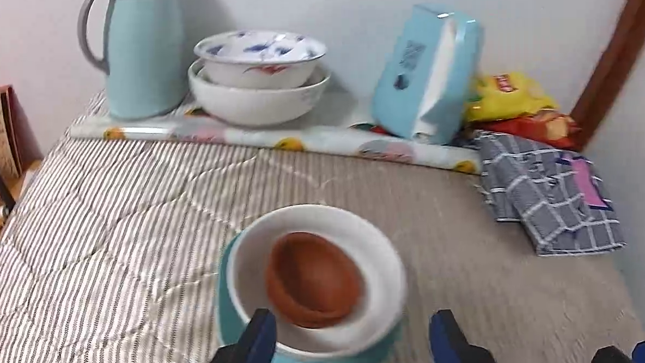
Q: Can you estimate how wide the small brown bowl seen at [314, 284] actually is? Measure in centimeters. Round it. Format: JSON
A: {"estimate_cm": 7}
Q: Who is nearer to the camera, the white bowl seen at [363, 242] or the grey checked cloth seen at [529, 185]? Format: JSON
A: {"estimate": "white bowl"}
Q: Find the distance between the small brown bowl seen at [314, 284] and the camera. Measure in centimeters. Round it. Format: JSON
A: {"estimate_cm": 25}
